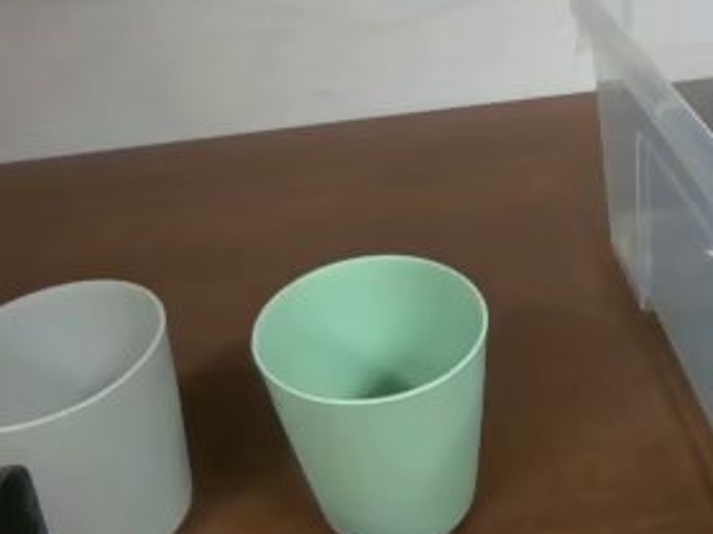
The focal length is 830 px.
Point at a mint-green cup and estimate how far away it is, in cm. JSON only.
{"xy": [374, 328], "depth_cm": 31.5}
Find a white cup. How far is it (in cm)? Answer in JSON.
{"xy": [49, 387], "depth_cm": 31.1}
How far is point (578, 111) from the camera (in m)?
0.605
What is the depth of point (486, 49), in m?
0.618
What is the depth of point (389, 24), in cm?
60.1
